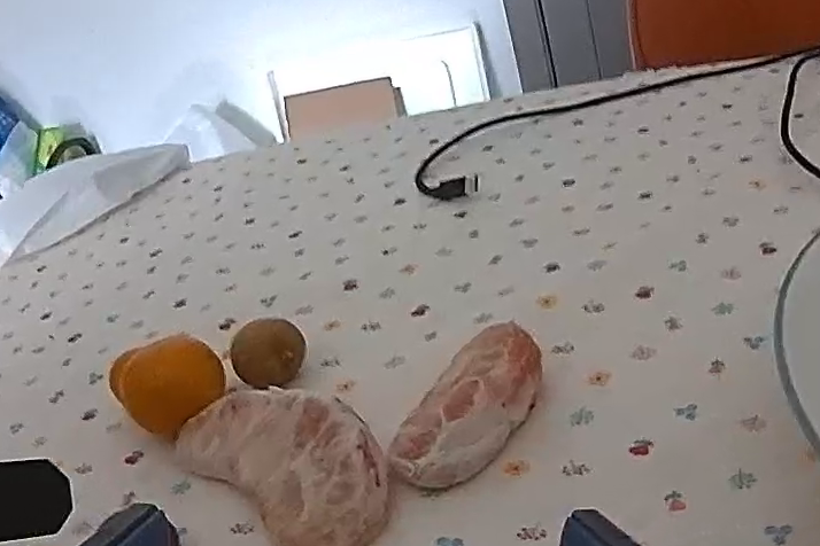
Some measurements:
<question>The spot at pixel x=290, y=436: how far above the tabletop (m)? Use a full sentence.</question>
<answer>Relative to the tabletop, the height of the spot at pixel x=290, y=436 is 0.017 metres.</answer>
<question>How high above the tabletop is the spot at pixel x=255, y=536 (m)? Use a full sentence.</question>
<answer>The spot at pixel x=255, y=536 is 0.000 metres above the tabletop.</answer>
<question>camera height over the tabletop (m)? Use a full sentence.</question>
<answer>The lens's height over the tabletop is 0.172 metres.</answer>
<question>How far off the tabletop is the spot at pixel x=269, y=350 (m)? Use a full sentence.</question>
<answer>Relative to the tabletop, the height of the spot at pixel x=269, y=350 is 0.016 metres.</answer>
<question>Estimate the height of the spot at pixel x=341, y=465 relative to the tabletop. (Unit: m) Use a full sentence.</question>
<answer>Measured up from the tabletop, the spot at pixel x=341, y=465 is at 0.018 metres.</answer>
